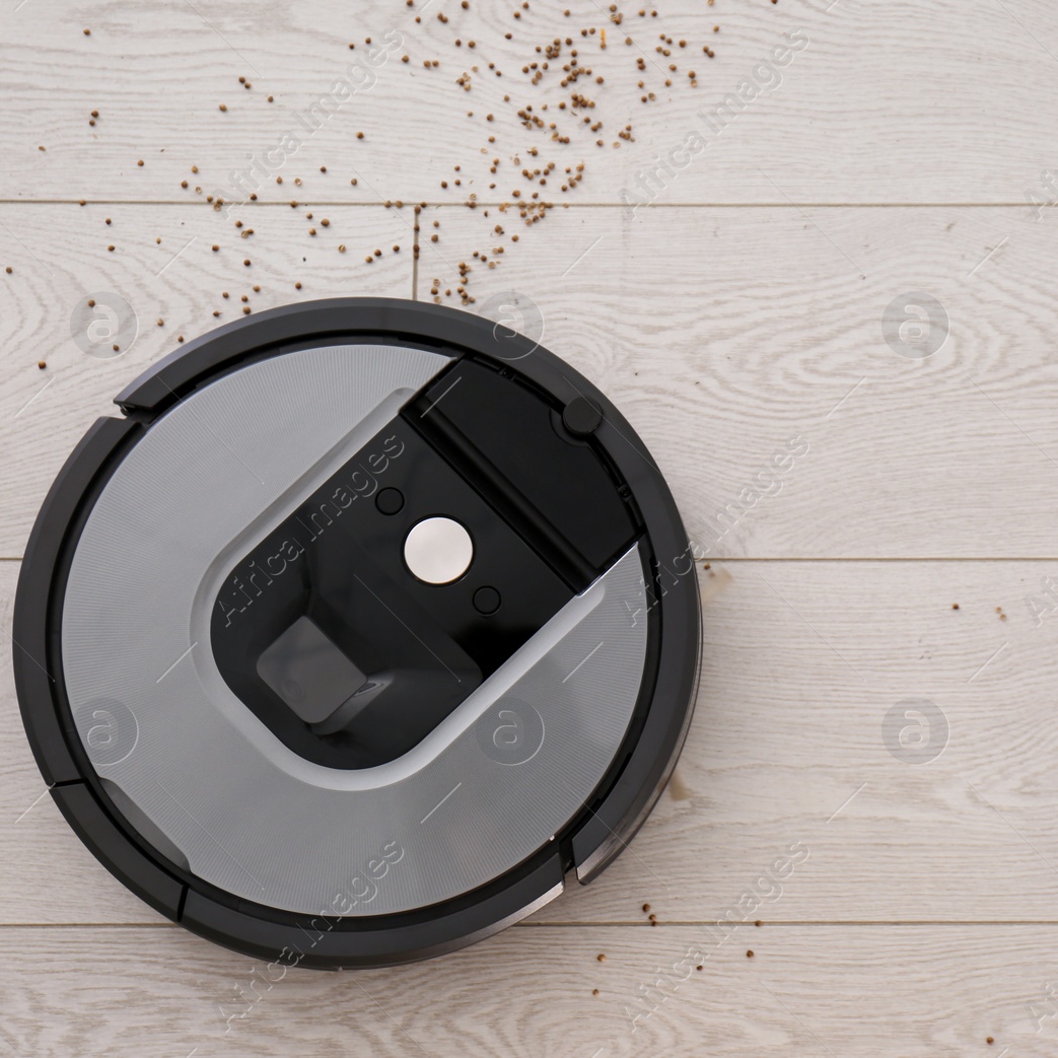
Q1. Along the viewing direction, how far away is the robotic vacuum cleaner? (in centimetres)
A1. 65.8

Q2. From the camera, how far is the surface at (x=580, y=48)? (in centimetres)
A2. 73.8

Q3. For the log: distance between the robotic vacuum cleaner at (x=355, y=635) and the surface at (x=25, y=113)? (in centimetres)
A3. 36.9

